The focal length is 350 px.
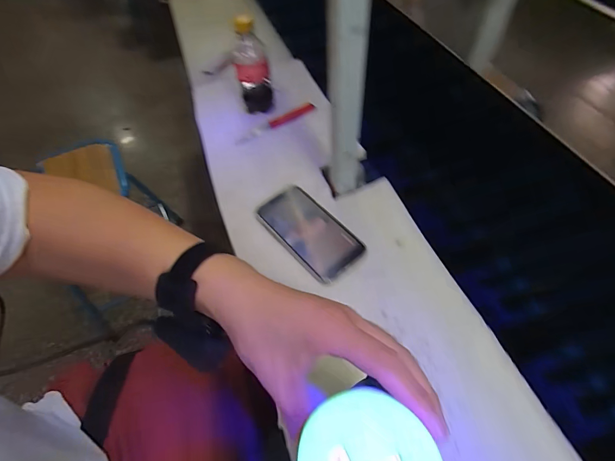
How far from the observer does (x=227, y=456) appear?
1.760 ft

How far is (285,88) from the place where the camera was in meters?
0.725

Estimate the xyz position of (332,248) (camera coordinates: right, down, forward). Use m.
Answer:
(0.034, 0.025, 0.477)

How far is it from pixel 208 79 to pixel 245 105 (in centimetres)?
18.2

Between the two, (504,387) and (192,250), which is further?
(504,387)

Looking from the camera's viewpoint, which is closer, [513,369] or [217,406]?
[513,369]

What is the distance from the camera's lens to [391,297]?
0.439 metres

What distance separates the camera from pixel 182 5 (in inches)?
41.44

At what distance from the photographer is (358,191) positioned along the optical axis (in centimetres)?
53.4

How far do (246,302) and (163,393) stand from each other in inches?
16.00

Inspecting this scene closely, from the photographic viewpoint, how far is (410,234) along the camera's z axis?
0.479m

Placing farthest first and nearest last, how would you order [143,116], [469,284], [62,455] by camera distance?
[143,116] > [469,284] > [62,455]

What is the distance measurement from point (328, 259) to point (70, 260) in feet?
0.939

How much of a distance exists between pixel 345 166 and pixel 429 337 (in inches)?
10.96

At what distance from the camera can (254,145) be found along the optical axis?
630mm

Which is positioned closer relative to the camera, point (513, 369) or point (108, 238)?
point (108, 238)

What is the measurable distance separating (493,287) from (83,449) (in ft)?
1.804

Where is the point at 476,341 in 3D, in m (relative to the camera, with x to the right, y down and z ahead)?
(0.188, 0.124, 0.395)

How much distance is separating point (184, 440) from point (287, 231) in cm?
35.6

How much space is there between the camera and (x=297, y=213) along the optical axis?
0.504m

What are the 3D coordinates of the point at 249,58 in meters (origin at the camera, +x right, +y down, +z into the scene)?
(-0.098, -0.292, 0.602)

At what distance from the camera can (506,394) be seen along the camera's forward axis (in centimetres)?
36.5

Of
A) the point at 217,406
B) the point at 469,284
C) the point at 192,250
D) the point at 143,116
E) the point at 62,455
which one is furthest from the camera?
the point at 143,116
